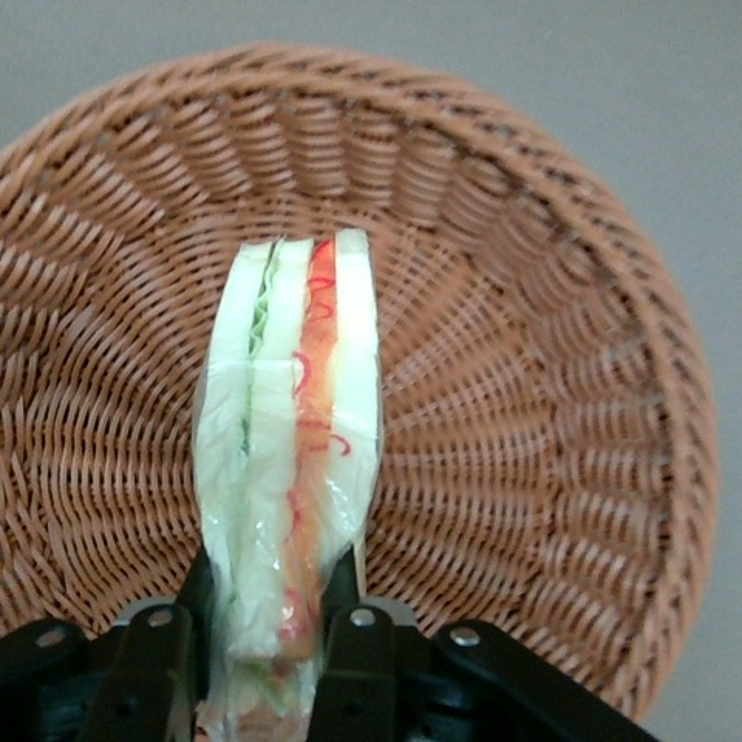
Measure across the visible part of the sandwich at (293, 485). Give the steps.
True size ≈ 4.4 cm
Endpoints: (195, 485), (374, 485)
Size in the image = 374 − 195 = 179 px
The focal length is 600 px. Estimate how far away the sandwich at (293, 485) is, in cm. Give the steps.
Distance from the camera = focal length × true size / size in the image = 600 × 4.4 / 179 = 14.7 cm
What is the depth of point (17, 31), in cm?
24.8
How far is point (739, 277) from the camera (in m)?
0.24
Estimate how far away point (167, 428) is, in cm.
24.6
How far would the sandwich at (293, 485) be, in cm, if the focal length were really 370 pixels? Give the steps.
Distance from the camera = focal length × true size / size in the image = 370 × 4.4 / 179 = 9.1 cm
